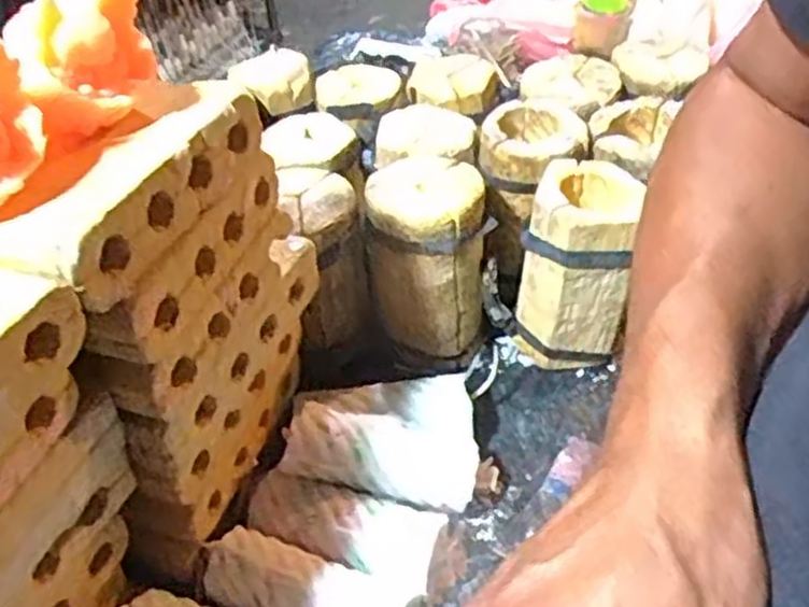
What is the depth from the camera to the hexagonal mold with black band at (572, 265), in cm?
65.7
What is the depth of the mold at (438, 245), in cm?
66.8
